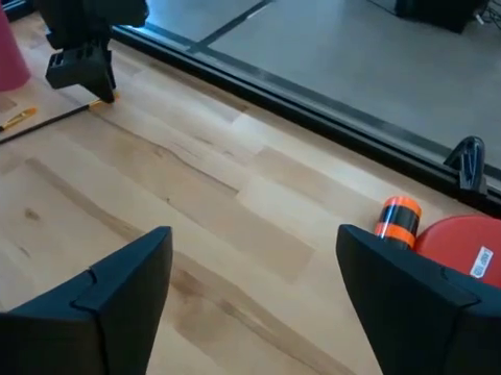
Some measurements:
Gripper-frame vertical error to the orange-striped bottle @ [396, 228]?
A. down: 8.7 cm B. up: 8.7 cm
A
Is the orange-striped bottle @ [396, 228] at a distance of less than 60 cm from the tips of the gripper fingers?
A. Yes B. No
A
